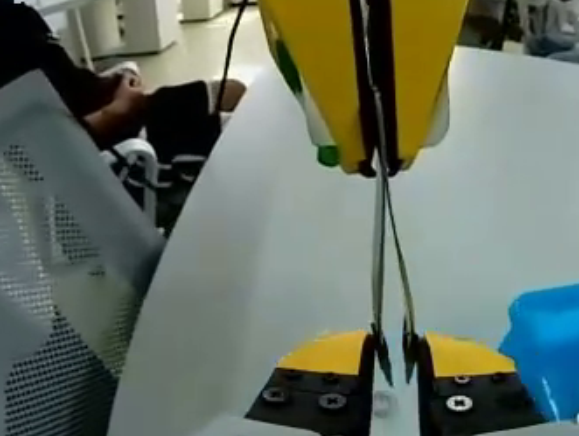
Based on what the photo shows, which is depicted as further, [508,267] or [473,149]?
[473,149]

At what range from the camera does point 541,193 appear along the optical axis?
0.277 m

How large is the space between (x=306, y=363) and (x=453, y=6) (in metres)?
0.107

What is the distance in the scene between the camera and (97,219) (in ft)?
0.780

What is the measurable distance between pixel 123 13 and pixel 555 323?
3.606m

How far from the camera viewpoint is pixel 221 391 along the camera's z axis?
7.50 inches

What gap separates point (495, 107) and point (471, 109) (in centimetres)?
4.1

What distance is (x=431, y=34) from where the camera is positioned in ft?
0.283

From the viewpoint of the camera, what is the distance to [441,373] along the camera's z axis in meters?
0.082

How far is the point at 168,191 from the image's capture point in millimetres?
765

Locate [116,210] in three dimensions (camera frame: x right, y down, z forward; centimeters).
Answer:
(-12.7, -0.1, 24.8)

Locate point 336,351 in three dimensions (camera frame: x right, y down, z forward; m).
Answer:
(0.011, 0.038, 0.100)

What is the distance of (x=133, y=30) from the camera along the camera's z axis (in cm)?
285.6

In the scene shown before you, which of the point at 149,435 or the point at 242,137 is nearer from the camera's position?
the point at 149,435

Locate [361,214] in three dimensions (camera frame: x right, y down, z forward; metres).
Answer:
(0.055, -0.003, 0.282)

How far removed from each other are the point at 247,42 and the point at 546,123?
9.619 ft

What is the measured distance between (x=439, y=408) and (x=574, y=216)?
28.1 centimetres

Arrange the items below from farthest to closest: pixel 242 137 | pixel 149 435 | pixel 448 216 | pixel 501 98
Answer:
pixel 501 98
pixel 242 137
pixel 448 216
pixel 149 435

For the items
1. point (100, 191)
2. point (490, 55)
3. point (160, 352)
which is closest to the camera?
point (160, 352)

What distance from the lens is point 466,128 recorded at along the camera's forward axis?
366 millimetres

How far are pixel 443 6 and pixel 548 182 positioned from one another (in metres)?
0.288

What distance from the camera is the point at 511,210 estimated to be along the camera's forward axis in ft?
0.875
